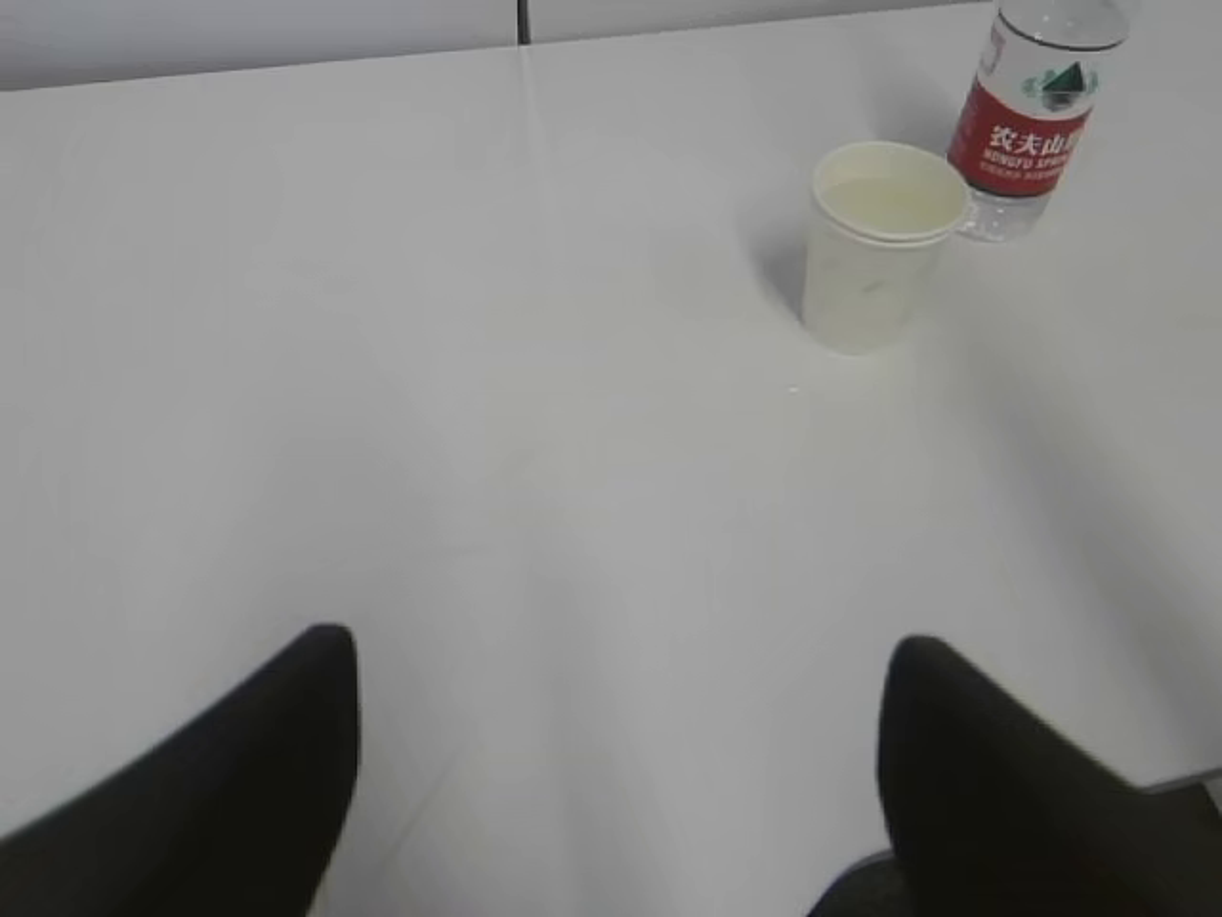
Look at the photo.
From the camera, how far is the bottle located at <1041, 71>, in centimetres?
46.2 cm.
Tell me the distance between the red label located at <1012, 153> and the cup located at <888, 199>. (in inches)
I'd say 4.2 in.
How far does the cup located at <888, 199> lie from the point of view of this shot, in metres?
About 0.440 m.
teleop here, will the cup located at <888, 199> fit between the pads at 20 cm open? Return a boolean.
True
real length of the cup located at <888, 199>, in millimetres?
100 mm end to end.
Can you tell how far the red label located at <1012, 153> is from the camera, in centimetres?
The red label located at <1012, 153> sits about 49.8 cm away.
